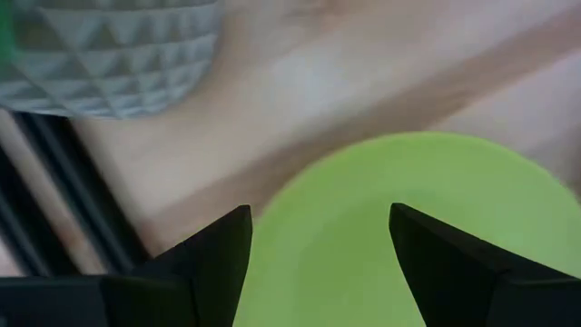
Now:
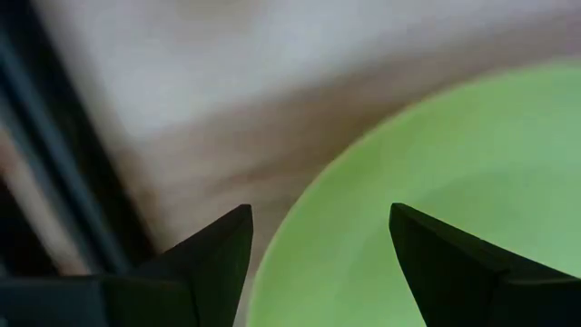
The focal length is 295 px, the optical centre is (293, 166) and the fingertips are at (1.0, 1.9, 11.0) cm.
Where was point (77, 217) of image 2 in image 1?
[117, 270]
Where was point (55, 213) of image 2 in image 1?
[103, 270]
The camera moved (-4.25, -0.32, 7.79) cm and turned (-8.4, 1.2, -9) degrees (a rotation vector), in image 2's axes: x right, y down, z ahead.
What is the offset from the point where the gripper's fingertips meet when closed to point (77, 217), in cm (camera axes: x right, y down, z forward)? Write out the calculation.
Same point in image 1: (117, 270)
Lens distortion: small, but there's too little parallax to triangulate reliably
Depth ~ 14.8 cm
Right of the camera ~ -11.0 cm
Down from the camera ~ 2.6 cm
From the fingertips = (right, down, depth) - fingertips = (-11.0, 2.6, 14.8) - (1.0, 1.9, 11.0) = (-12.0, 0.7, 3.8) cm
If I closed now, would that point be between the fingertips? no
